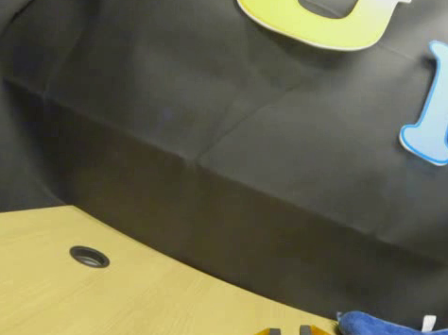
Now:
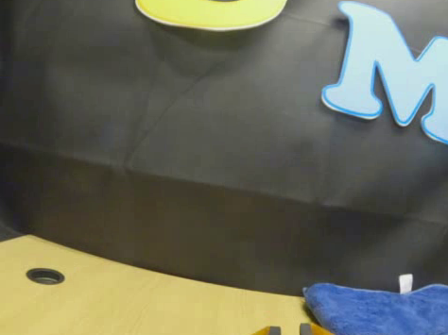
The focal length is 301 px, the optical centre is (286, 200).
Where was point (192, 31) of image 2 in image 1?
[289, 40]
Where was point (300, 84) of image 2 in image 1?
[381, 116]
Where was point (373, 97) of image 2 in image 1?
[445, 144]
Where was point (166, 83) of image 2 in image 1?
[255, 88]
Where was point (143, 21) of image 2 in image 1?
[241, 18]
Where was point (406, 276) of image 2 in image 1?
[430, 317]
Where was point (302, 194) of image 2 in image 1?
[361, 224]
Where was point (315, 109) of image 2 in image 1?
[390, 145]
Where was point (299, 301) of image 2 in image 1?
[331, 324]
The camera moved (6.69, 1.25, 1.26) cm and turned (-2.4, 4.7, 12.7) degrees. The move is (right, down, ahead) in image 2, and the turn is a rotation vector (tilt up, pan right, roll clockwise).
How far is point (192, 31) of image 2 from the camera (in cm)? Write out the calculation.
Match in image 1: (289, 40)
Lens distortion: too large to triangulate
Depth by eye ≈ 46.3 cm
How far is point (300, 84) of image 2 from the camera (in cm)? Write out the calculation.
Match in image 1: (381, 116)
Lens distortion: too large to triangulate
Depth by eye ≈ 50.9 cm
